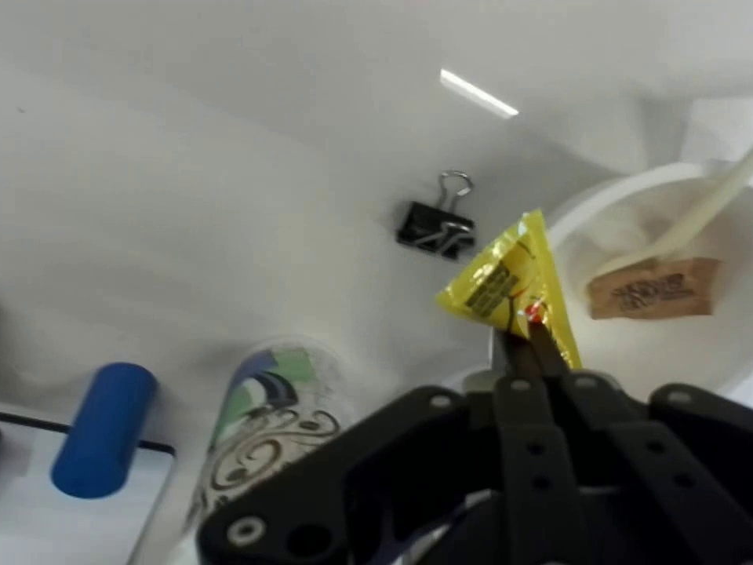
1. In terms of distance to the camera, which is greater: the blue cylinder at (104, 430) or the yellow sachet at (515, 275)? Use a full sentence.
Measured from the camera, the farther of the blue cylinder at (104, 430) and the yellow sachet at (515, 275) is the blue cylinder.
2. Please give distance of the white bowl at (674, 356) from the yellow sachet at (515, 275). In cm, please. Use a full sentence.
The straight-line distance between the white bowl at (674, 356) and the yellow sachet at (515, 275) is 20.5 centimeters.
3. Could you tell me how long the blue cylinder at (104, 430) is in the real world in cm? Use a full sentence.
Along its longest axis, the blue cylinder at (104, 430) measures 6.7 centimeters.
4. The patterned paper cup at (267, 423) and the white bowl at (674, 356): which of them is farther from the lens? Use a full sentence.
Comparing the patterned paper cup at (267, 423) with the white bowl at (674, 356), the object at greater depth is the white bowl.
